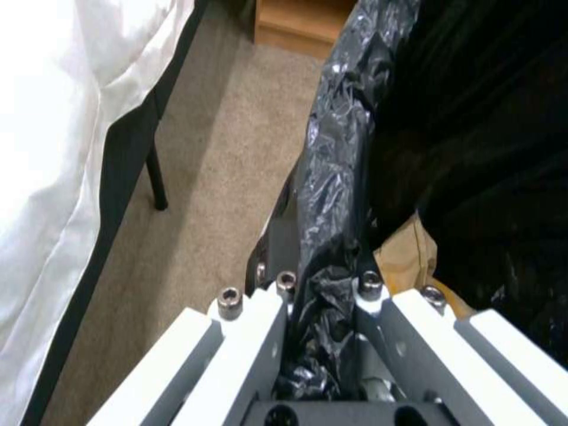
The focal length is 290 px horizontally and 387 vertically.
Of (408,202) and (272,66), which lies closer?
(408,202)

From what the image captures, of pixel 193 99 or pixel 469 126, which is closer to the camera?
pixel 469 126

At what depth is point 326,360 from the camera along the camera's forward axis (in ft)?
0.31

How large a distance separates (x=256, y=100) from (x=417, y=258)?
722 millimetres

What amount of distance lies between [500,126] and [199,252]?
0.54 metres

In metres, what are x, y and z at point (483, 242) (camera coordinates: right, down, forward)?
(0.153, 0.020, 0.222)

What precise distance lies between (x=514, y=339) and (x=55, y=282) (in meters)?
0.25

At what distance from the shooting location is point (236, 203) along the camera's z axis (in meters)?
0.69

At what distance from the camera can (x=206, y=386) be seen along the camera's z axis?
0.06m

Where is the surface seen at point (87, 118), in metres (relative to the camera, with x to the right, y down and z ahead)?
(-0.146, -0.050, 0.212)

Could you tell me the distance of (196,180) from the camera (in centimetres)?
69.7

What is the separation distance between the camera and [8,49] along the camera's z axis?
0.14m

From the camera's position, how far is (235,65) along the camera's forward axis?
93.3cm

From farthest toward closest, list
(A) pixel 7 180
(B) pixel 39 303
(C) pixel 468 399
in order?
(B) pixel 39 303 → (A) pixel 7 180 → (C) pixel 468 399

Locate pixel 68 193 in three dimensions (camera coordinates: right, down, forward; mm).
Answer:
(-147, -8, 195)

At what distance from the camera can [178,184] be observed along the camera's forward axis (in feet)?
2.24

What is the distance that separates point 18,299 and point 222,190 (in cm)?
53.5

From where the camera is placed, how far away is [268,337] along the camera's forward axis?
0.265ft

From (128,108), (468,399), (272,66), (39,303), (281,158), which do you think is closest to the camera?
(468,399)

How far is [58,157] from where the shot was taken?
0.18 meters

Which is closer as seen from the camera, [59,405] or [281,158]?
[59,405]

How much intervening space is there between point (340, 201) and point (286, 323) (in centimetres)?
3.7

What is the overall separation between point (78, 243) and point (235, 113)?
655 millimetres
